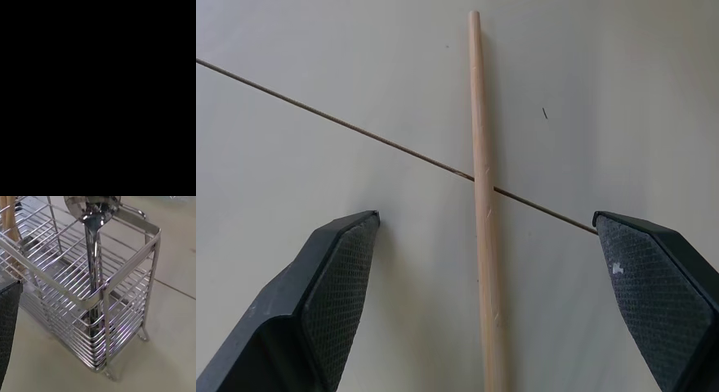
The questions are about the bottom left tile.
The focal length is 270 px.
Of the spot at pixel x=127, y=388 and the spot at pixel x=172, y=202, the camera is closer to the spot at pixel x=127, y=388.
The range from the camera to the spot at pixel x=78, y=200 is 8.0 inches.
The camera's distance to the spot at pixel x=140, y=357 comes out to 11.2 inches.
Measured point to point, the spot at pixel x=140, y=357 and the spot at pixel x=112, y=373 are 1.3 inches apart.
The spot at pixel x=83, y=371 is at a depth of 10.9 inches.
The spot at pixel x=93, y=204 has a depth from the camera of 8.0 inches.
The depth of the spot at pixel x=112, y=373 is 10.9 inches.
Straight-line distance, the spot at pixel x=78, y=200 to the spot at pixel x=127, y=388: 7.1 inches.
